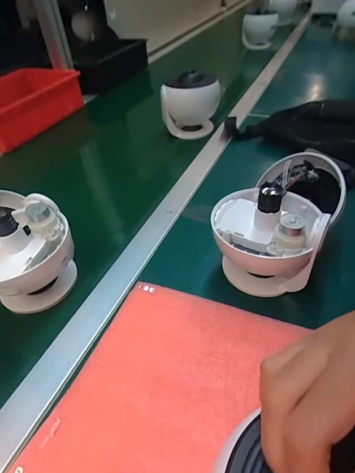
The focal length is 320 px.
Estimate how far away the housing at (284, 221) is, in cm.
37.4
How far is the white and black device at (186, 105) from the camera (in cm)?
65.5
